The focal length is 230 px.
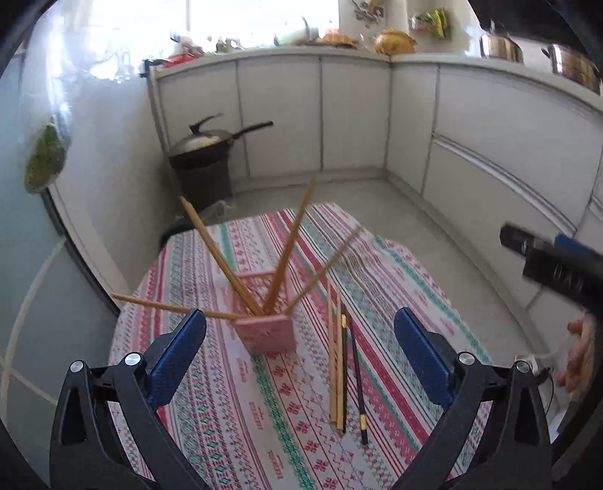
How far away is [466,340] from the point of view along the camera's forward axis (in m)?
0.280

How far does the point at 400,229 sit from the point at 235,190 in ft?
2.895

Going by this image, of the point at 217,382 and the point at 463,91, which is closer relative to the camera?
the point at 217,382

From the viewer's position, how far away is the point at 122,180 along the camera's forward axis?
574 mm

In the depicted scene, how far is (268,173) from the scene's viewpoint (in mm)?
1215

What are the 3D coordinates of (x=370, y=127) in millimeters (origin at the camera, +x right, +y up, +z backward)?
(384, 658, -1130)

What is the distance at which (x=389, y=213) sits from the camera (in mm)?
1062

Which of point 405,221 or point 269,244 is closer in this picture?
point 269,244

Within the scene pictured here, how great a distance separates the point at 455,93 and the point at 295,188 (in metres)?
0.953

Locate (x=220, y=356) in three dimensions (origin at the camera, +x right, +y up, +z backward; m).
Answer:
(-0.118, -0.160, -0.297)

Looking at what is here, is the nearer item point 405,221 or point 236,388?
point 236,388

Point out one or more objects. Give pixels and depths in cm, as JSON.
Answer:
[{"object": "patterned tablecloth", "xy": [264, 414], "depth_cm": 23.2}, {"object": "pink slotted holder", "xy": [266, 320], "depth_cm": 23.7}]

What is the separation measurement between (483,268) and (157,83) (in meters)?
1.651

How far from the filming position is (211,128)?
0.985 metres

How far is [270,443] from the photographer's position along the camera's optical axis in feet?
0.659

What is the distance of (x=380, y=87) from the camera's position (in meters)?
0.979

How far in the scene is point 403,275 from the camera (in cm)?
40.6

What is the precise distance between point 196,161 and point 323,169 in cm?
71.3
